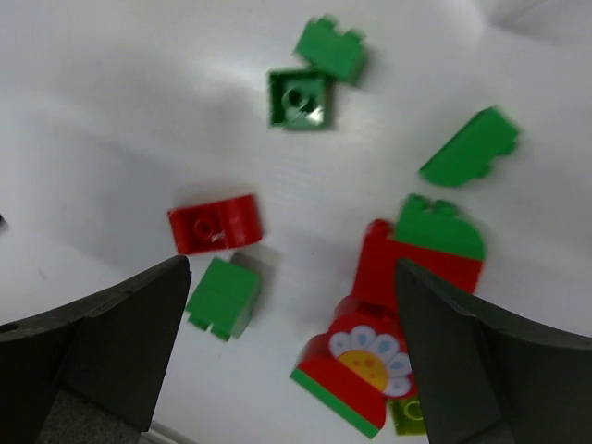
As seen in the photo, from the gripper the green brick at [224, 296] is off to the left.
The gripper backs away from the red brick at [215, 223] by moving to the right.
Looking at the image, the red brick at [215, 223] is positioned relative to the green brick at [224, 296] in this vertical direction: up.
